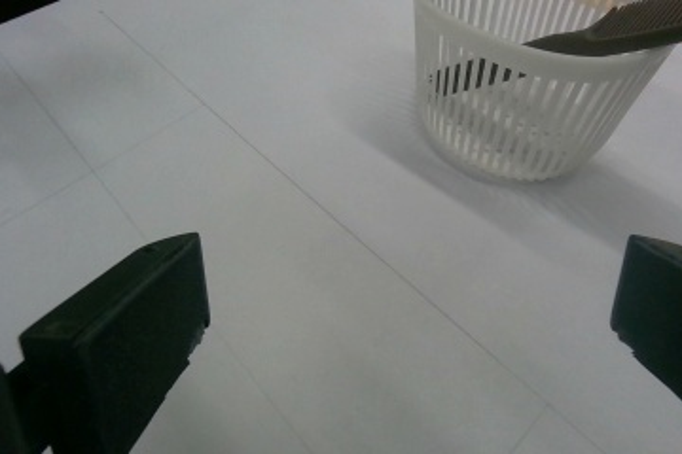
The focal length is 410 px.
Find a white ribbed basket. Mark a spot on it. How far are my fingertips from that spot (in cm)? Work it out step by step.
Where the fingertips would meet: at (403, 250), depth: about 11.2 cm
White ribbed basket: at (520, 127), depth: about 22.1 cm
Forward = object depth - fingertip depth = 22.1 - 11.2 = 10.9 cm
Right of the fingertips: about 7.1 cm
Down from the fingertips: about -6.0 cm
Straight-line distance = sqrt(forward^2 + right^2 + down^2) = sqrt(10.9^2 + 7.1^2 + (-6.0)^2) = 14.3 cm
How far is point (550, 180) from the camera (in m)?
0.258
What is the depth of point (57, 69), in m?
0.353
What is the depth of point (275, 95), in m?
0.319
